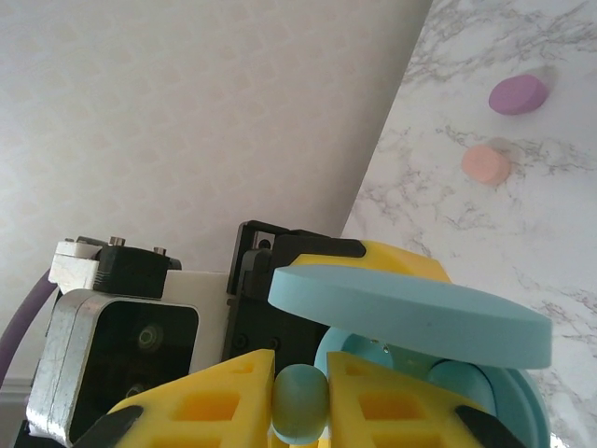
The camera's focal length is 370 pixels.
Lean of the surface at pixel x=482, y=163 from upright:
88 degrees
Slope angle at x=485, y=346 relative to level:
65 degrees
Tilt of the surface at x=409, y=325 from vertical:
53 degrees
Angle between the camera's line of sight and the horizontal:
25 degrees
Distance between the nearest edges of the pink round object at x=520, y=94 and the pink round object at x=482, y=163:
3.8 cm
